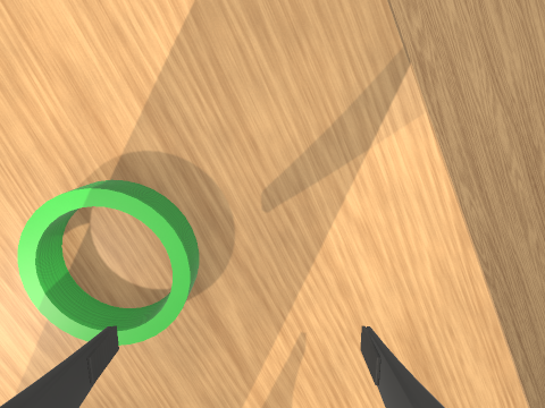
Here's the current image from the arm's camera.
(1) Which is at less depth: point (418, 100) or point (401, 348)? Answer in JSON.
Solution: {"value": "point (418, 100)"}
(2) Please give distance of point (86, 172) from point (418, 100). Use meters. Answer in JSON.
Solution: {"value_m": 0.193}
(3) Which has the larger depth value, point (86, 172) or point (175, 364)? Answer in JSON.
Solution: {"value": "point (175, 364)"}
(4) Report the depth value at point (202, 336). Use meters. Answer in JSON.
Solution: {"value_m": 0.220}
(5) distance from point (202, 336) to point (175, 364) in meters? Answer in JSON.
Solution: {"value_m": 0.030}
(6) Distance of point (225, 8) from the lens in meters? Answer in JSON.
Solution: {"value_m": 0.170}
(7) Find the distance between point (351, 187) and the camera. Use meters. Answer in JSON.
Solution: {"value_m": 0.194}
